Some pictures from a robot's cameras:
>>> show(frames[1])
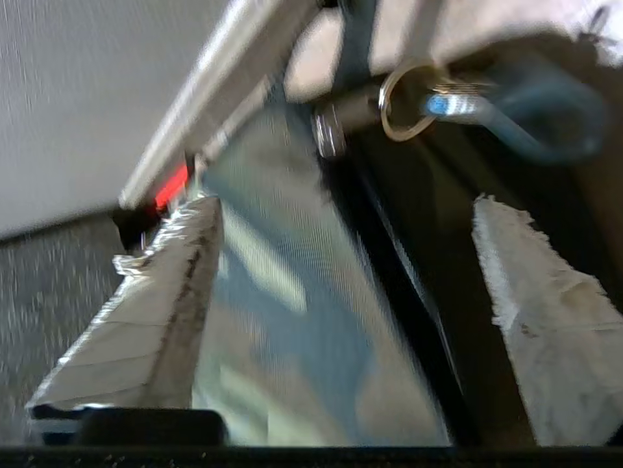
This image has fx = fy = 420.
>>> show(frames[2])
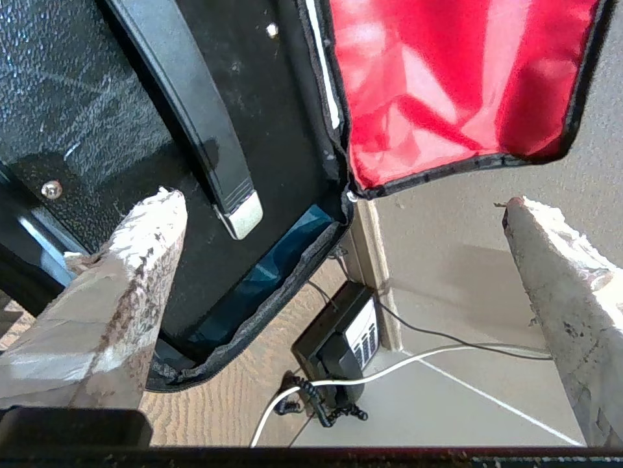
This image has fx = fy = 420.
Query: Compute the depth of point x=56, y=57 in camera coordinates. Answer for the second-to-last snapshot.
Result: 27.0 centimeters
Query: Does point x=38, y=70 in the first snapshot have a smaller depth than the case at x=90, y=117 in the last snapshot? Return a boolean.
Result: False
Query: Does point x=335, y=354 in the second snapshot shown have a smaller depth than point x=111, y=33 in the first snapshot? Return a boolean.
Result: False
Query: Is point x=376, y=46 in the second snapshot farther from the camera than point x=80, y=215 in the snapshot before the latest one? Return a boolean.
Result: False
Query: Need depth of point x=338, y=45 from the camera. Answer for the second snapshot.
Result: 28.5 centimeters
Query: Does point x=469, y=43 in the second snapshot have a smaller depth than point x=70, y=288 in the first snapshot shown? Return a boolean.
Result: True
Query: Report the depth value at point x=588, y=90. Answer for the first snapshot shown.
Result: 21.7 centimeters
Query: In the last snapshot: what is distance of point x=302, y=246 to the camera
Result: 33.4 centimeters
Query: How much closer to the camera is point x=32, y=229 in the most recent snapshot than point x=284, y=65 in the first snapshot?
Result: 20.2 centimeters
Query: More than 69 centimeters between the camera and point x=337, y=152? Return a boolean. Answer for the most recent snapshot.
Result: False
